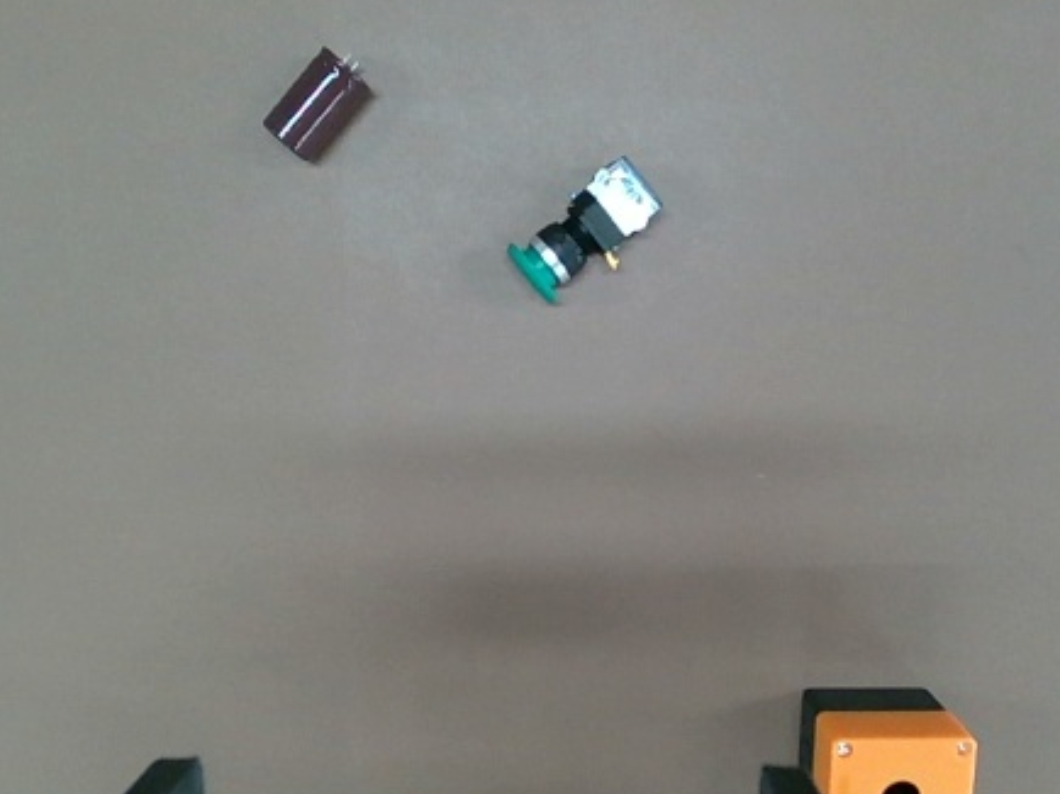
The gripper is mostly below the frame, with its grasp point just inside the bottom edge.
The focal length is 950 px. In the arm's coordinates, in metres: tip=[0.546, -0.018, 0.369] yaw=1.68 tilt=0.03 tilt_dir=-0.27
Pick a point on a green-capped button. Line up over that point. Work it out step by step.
Green-capped button: pixel (583, 237)
Going straight down, the gripper lands at: (533, 453)
Offset right in the image ~ 0.028 m
Offset up in the image ~ 0.117 m
Image right, in the arm's axes = (cos(yaw), sin(yaw)) = (cos(1.68), sin(1.68)) = (-0.109, 0.994)
Image up, in the arm's axes = (-sin(yaw), cos(yaw)) = (-0.994, -0.109)
Move = offset right * image right + offset up * image up = 0.028 * (-0.109, 0.994) + 0.117 * (-0.994, -0.109) = (-0.119, 0.015) m
Target = tip + move = (0.546, -0.018) + (-0.119, 0.015) = (0.427, -0.003) m
Distance to move = sqrt((-0.119)**2 + 0.015**2) = 0.120 m
Lined up before the move (within 0.02 m)? 0.120 >= 0.02, so no
